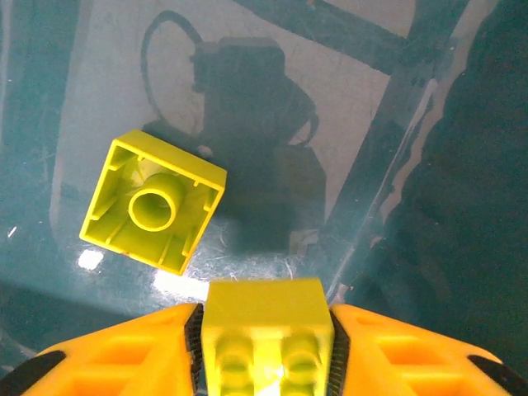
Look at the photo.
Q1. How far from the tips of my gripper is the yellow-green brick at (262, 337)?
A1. 0.017 m

